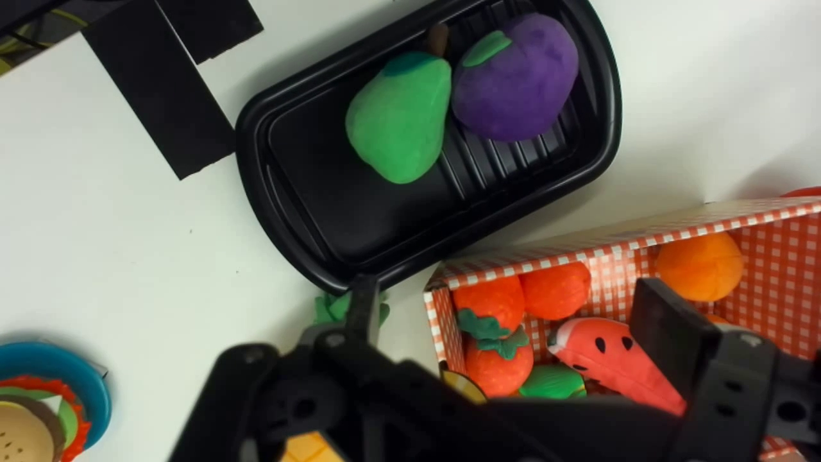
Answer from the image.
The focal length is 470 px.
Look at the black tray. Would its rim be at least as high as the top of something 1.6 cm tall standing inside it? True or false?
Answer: True.
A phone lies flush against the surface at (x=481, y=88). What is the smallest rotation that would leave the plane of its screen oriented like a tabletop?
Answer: 42°.
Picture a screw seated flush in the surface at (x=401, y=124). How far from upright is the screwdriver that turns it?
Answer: 15°.
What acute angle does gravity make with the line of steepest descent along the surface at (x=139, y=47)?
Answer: 89°.
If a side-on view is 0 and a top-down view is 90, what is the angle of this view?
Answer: 74°.
